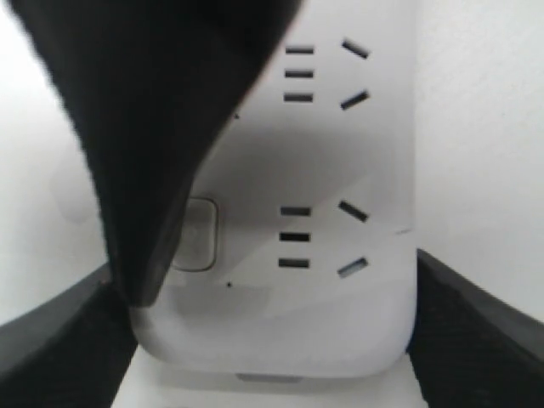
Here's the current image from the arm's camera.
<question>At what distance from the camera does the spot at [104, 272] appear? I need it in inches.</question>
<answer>3.9in</answer>
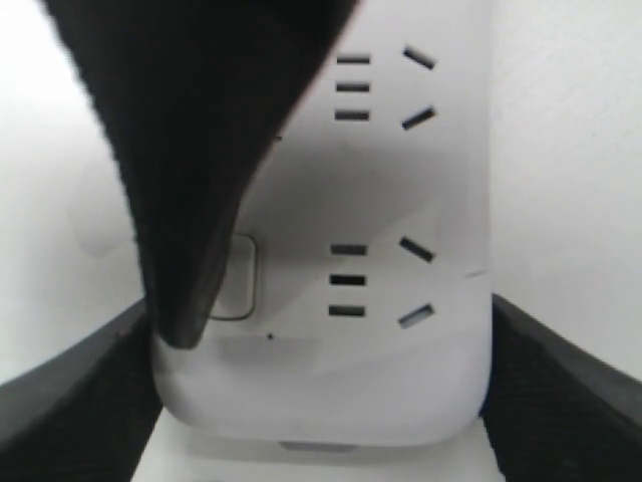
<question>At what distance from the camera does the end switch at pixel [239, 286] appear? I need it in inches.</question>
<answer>3.8in</answer>
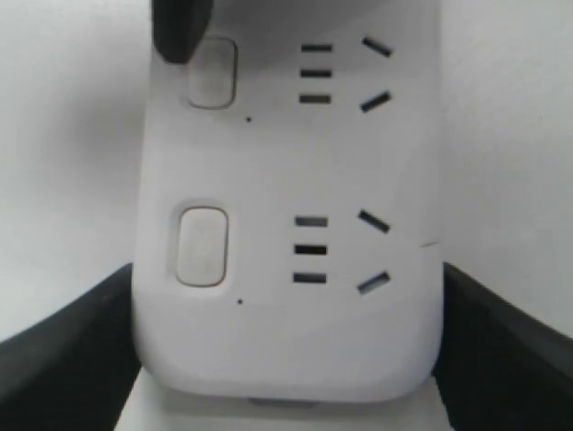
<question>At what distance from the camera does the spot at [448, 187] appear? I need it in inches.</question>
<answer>5.2in</answer>
